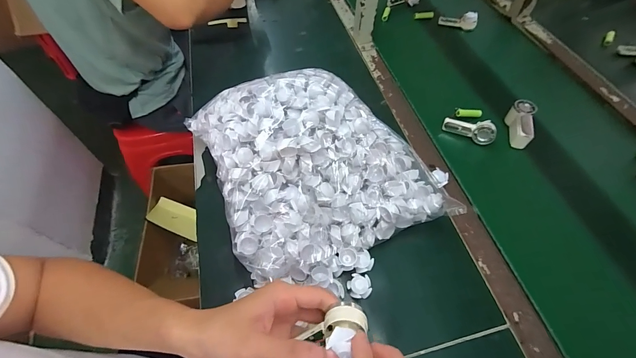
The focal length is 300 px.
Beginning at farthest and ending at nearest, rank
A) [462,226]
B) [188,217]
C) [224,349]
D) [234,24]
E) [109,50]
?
[188,217], [234,24], [109,50], [462,226], [224,349]

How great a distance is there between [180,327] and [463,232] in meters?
0.408

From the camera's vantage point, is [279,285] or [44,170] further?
[44,170]

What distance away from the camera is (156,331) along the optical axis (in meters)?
0.282

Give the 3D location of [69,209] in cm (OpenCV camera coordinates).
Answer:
(-80.7, 9.8, 98.0)

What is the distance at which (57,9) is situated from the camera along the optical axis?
0.617 metres

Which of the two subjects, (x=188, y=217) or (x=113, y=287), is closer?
(x=113, y=287)

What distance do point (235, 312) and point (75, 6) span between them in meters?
0.715

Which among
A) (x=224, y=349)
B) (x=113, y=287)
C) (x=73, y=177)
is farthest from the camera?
(x=73, y=177)

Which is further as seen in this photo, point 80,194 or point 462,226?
point 80,194

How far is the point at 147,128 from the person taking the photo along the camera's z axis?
0.922 m

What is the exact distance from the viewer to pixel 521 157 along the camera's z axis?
0.576 meters

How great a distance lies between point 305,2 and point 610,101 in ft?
2.538

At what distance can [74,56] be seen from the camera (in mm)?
721

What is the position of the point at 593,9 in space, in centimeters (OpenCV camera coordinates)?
(80.4, -49.4, 88.2)

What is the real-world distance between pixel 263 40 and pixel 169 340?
2.360 feet

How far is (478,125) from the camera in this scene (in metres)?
0.563

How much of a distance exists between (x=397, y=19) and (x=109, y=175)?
1.338 metres

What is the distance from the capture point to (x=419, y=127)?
0.605m

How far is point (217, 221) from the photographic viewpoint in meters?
0.496

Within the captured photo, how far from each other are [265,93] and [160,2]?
24.8 centimetres

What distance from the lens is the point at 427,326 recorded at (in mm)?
409

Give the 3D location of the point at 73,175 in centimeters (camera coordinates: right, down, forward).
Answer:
(-83.7, -1.1, 103.3)
